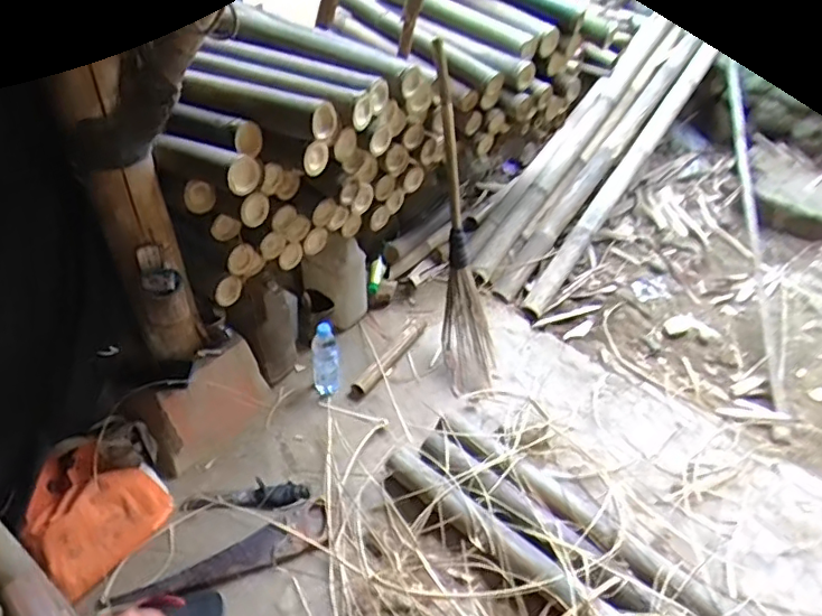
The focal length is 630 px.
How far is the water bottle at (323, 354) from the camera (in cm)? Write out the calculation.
Endpoints: (323, 320), (327, 397)
Actual size ≈ 19.4 cm
Apparent size = √((327 − 323)² + (397 − 320)²) = 77 px
Distance from the camera = focal length × actual size ÷ apparent size = 630 × 19.4 ÷ 77 = 158.7 cm
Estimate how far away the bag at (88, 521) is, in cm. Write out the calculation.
Endpoints: (37, 562), (148, 466)
Actual size ≈ 31.0 cm
Apparent size = √((148 − 37)² + (562 − 466)²) = 147 px
Distance from the camera = focal length × actual size ÷ apparent size = 630 × 31.0 ÷ 147 = 132.9 cm
